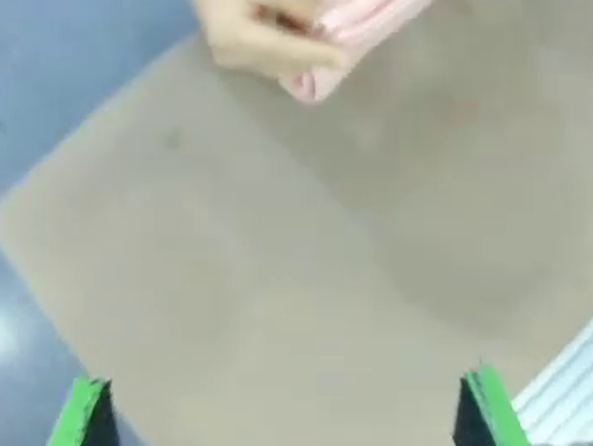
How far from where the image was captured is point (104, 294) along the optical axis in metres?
0.705

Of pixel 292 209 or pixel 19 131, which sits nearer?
pixel 292 209

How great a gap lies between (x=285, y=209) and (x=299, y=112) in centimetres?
11.9

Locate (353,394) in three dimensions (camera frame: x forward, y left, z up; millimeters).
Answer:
(668, -64, -191)

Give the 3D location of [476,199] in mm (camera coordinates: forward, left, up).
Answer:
(698, -211, 27)

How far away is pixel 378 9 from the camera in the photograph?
0.443 m

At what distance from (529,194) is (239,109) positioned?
362 mm

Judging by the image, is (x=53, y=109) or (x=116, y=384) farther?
(x=53, y=109)

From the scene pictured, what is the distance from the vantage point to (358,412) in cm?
66.4

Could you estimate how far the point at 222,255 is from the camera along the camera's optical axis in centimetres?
70.4

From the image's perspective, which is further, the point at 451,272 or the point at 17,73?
the point at 17,73

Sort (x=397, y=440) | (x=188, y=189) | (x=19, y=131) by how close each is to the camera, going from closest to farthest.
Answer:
(x=397, y=440)
(x=188, y=189)
(x=19, y=131)

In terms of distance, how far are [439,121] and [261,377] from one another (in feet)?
1.196

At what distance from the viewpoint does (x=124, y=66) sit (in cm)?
171.4

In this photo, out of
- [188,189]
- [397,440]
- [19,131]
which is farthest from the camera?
[19,131]

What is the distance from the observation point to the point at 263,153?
2.372ft

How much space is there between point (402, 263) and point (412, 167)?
0.114 m

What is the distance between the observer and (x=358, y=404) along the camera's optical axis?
666 mm

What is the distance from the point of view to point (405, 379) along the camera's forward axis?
2.189 feet

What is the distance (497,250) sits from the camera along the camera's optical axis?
686 millimetres

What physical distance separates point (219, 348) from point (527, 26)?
0.557 meters

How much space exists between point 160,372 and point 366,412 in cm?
24.0

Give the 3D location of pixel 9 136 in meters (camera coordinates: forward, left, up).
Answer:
(1.704, 0.864, 0.259)
